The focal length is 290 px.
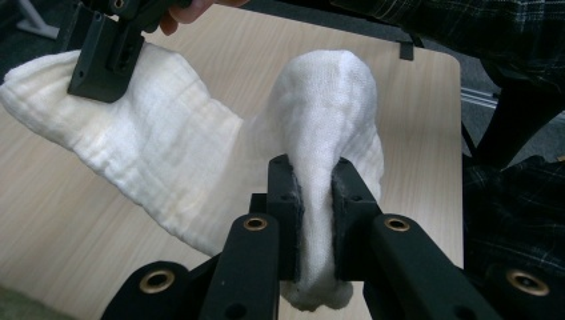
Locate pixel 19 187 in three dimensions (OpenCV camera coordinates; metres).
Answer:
(-0.291, 0.030, 0.317)

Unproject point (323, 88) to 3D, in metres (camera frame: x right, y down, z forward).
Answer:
(0.015, -0.026, 0.105)

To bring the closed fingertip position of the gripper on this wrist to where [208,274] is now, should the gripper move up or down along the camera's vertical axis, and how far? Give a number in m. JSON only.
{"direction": "down", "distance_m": 0.018}

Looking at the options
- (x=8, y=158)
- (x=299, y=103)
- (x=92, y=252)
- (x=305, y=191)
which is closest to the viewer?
(x=305, y=191)

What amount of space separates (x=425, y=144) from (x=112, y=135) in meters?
0.35

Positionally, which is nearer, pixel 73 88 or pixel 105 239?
pixel 73 88

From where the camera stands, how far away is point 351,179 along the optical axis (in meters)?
0.09

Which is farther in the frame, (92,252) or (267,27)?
(267,27)

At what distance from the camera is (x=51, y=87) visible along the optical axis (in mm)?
130

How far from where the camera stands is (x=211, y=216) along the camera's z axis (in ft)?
0.48

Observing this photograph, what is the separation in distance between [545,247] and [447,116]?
0.19 meters

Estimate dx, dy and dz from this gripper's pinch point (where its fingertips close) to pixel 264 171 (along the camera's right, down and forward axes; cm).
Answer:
(-1.8, -0.2, 2.3)

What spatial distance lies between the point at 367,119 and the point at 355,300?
214 millimetres

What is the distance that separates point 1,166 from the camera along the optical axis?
0.33 metres

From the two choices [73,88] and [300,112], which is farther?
[73,88]

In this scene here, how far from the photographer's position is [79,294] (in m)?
0.26

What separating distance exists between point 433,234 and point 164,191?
0.905ft

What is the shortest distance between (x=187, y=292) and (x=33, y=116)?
4.97 inches

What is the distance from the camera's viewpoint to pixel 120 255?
282mm

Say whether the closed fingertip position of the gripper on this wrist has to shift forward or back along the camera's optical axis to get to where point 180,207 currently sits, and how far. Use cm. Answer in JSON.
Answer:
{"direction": "forward", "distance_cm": 4.1}

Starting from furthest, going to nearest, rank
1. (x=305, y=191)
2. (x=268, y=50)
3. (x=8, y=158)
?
(x=268, y=50) > (x=8, y=158) > (x=305, y=191)

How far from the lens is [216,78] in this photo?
42.0 centimetres

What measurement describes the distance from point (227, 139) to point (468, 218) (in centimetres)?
39.6

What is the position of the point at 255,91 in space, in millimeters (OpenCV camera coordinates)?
(-39, -97, 407)

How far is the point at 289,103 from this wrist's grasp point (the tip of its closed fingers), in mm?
31

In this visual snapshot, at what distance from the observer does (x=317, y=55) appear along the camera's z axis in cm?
11.1

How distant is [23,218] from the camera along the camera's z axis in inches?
11.77
